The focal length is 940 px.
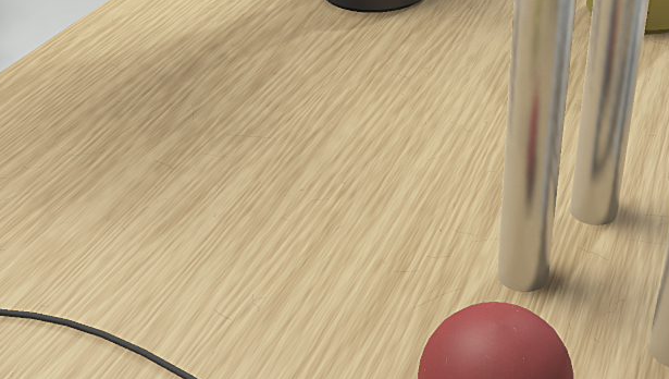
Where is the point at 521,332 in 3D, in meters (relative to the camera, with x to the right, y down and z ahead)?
(0.065, 0.050, 0.325)

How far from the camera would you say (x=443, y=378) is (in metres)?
0.326

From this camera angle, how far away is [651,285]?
1.390 ft

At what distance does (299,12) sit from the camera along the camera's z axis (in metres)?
0.688

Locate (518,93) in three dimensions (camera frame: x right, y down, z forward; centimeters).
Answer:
(7.3, -3.8, 37.2)

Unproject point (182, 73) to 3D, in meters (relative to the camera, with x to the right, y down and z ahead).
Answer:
(-0.099, -0.075, 0.617)

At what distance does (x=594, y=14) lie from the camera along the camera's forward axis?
0.409 metres

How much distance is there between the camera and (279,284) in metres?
0.439

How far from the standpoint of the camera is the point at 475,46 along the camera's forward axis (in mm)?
630

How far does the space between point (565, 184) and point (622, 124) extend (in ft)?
0.225

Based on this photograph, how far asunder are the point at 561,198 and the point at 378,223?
9.7 cm

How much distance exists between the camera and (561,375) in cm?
32.4

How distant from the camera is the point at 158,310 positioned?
0.428m

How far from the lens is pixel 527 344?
12.67 inches
